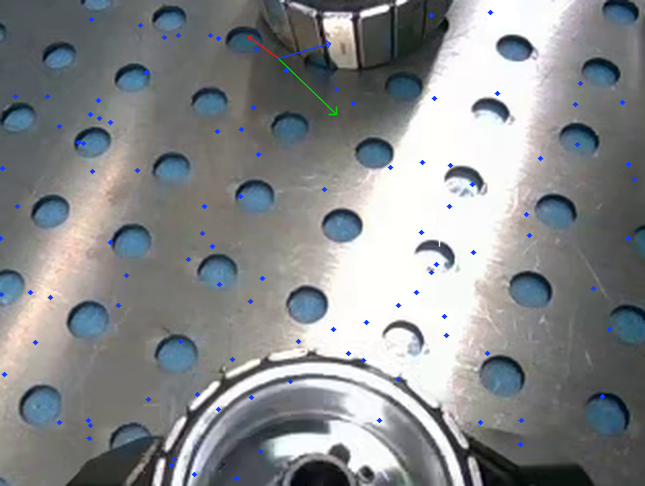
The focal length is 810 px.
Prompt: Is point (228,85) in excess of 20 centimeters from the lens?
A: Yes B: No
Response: B

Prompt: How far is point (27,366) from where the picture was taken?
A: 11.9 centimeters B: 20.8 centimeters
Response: A

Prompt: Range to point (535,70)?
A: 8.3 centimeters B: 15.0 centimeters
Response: B

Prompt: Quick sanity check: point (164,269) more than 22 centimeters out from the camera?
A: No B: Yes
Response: A

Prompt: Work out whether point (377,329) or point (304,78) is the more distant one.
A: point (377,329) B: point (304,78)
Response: B

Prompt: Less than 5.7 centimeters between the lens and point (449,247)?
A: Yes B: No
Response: B

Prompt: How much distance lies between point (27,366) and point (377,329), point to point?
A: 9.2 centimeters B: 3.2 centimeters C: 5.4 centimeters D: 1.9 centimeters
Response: C

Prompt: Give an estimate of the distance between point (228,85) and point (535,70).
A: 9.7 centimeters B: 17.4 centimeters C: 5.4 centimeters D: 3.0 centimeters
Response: C

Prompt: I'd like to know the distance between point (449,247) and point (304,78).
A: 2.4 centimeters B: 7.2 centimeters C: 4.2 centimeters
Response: C

